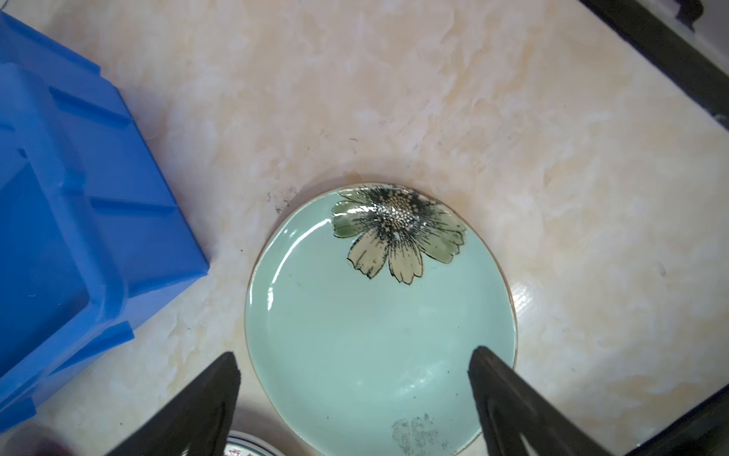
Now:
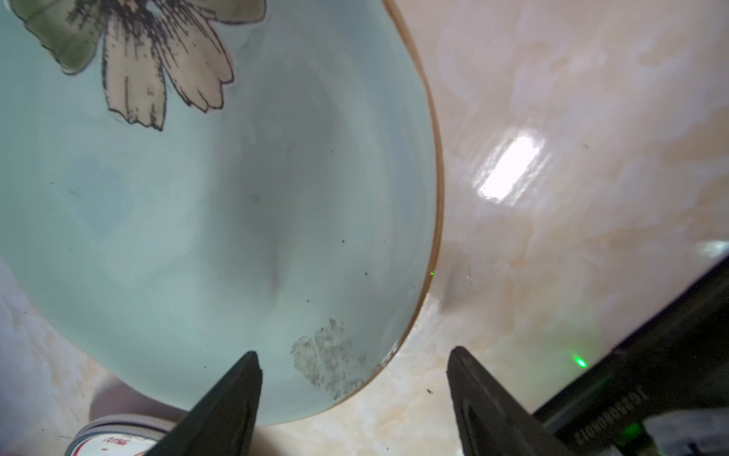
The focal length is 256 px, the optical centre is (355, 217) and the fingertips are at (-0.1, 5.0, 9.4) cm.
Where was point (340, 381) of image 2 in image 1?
[426, 455]
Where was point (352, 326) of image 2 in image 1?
[440, 422]
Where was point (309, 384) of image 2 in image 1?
[401, 451]
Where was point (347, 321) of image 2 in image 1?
[436, 418]
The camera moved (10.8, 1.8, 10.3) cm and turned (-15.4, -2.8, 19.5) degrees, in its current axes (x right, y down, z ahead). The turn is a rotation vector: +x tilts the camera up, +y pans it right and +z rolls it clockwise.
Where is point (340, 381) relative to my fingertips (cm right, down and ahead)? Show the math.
Same point in image 1: (426, 455)
Lens distortion: small
Without the rotation = (426, 455) rotated by (15.4, 2.8, -19.5) degrees = (481, 323)
Parallax in x = 481 - 340 = 141 px
Pixels from centre = 481 - 355 = 126 px
Depth = (focal length × move right - pixels from centre × move ahead) / parallax = (256 × 10.8 - 126 × 10.3) / 141 = (2764.8 - 1297.8) / 141 = 1467 / 141 = 10.4 cm
Right of the camera ≈ -0.6 cm
Down from the camera ≈ 6.2 cm
Offset = (right, down, depth) - fingertips = (-0.6, 6.2, 10.4) - (-0.1, 5.0, 9.4) = (-0.5, 1.2, 1.0) cm
Would closing now pinch that exact spot? maybe
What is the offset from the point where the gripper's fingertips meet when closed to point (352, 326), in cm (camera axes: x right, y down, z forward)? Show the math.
Same point in image 1: (440, 422)
Lens distortion: small
Without the rotation = (440, 422) rotated by (15.4, 2.8, -19.5) degrees = (487, 296)
Parallax in x = 487 - 352 = 135 px
Pixels from centre = 487 - 355 = 132 px
Depth = (focal length × move right - pixels from centre × move ahead) / parallax = (256 × 10.8 - 132 × 10.3) / 135 = (2764.8 - 1359.6) / 135 = 1405.2 / 135 = 10.4 cm
Right of the camera ≈ -0.1 cm
Down from the camera ≈ 4.1 cm
Offset = (right, down, depth) - fingertips = (-0.1, 4.1, 10.4) - (-0.1, 5.0, 9.4) = (0.0, -0.9, 1.0) cm
Would closing now pinch that exact spot? maybe
